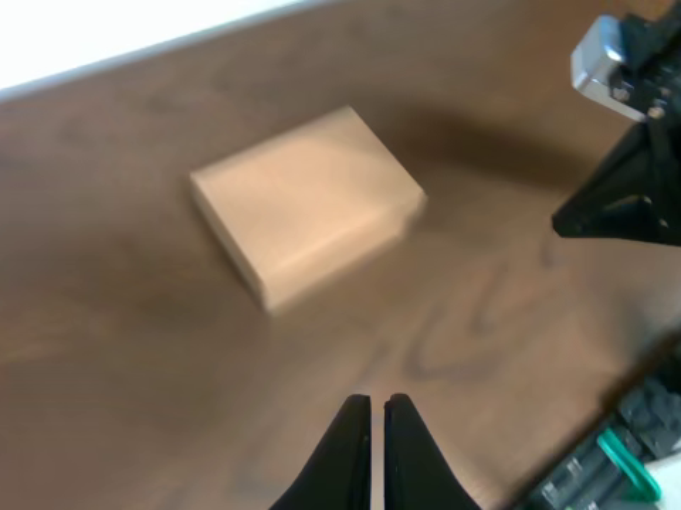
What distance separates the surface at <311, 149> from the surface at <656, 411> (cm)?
about 47.5 cm
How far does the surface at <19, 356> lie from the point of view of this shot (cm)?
about 47.3 cm
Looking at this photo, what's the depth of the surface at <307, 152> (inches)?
about 19.3 in
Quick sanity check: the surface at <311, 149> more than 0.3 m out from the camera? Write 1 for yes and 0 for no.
1
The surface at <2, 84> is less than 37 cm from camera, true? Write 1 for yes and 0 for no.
0
